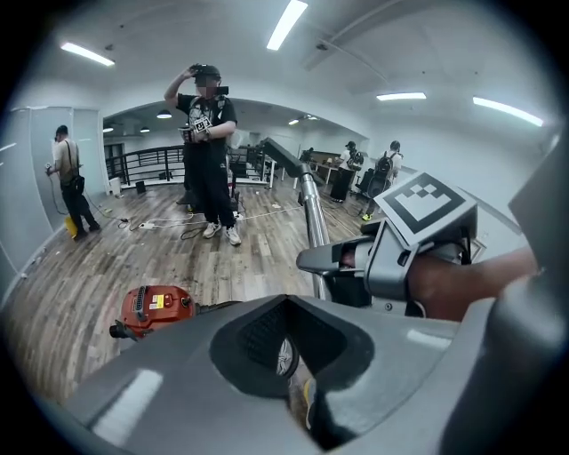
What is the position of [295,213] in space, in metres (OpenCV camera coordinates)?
(0.144, -0.260, 2.254)

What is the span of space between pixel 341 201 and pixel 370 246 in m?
3.681

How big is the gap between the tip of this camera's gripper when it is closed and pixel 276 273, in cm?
105.7

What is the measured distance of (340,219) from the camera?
2.322m

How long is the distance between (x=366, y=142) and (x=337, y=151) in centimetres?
133.7

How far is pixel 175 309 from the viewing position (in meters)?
0.359

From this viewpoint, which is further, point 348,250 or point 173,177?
point 173,177

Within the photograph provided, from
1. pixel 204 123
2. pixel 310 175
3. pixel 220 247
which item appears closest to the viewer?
pixel 310 175

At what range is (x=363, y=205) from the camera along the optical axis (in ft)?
11.439

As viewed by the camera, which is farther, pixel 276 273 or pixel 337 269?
pixel 276 273

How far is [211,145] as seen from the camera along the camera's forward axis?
86.9 cm

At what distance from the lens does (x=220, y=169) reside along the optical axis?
1.010m

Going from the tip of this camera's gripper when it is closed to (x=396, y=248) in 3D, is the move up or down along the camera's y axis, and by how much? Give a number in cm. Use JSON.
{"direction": "up", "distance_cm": 4.0}

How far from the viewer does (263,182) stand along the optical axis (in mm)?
3621

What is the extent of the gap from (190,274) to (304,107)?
13.925ft

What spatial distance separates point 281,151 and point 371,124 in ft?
17.739

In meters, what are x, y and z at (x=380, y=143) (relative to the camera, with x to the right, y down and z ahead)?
(3.069, -2.809, 3.421)

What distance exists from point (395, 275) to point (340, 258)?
5.6cm

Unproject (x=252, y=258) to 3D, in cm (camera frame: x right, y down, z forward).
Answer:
(-32.9, 27.4, 122.0)

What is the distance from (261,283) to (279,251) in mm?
420

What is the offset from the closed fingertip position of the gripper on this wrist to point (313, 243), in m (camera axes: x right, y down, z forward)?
(0.034, -0.030, 0.100)

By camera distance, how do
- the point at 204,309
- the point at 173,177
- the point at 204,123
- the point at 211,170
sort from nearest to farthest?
the point at 204,309 → the point at 204,123 → the point at 211,170 → the point at 173,177

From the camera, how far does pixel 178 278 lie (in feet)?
2.828

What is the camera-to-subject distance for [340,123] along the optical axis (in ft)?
10.637

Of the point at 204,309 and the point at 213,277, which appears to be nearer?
the point at 204,309

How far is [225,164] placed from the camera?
1.045m

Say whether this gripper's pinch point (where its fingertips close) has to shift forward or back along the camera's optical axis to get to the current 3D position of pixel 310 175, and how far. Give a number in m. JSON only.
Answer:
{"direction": "forward", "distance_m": 0.210}
